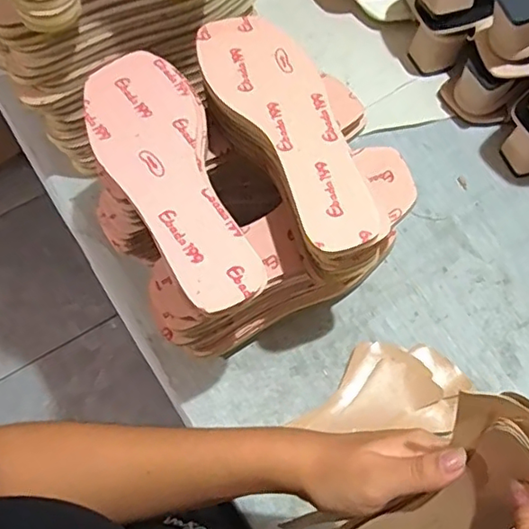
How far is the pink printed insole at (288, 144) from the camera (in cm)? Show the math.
Opposite edges: (221, 20), (372, 246)
True size: about 21.6 cm
Apparent size = sqrt((372 - 221)^2 + (246 - 20)^2) = 272 px
Focal length: about 580 px
Distance = focal length * true size / apparent size = 580 * 21.6 / 272 = 46.1 cm
